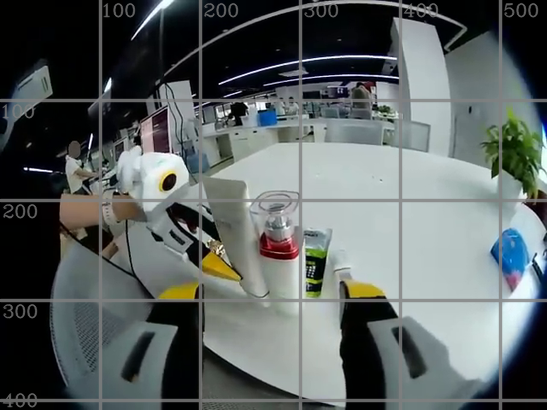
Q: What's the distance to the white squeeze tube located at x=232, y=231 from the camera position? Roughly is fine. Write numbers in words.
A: one hundred sixty-five millimetres
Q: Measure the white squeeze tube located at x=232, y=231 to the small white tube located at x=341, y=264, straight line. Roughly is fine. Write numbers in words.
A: one hundred sixty-seven millimetres
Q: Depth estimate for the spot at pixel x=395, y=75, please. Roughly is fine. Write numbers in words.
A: three thousand three hundred fifty-four millimetres
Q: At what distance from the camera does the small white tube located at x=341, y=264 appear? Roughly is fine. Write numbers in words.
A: two hundred thirty-six millimetres
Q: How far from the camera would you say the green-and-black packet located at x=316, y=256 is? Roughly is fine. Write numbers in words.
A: two hundred eighty-eight millimetres
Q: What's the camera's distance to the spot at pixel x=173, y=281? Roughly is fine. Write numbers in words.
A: two hundred eighty millimetres
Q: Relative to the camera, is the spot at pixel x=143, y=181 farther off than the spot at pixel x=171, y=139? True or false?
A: false
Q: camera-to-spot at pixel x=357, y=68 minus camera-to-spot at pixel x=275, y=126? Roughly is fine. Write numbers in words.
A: one thousand two hundred sixty-two millimetres
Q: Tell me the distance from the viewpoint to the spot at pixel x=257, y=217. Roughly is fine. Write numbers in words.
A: one hundred fifty millimetres
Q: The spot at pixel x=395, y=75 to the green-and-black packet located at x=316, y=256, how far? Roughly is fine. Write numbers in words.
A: six thousand one hundred seventy-nine millimetres
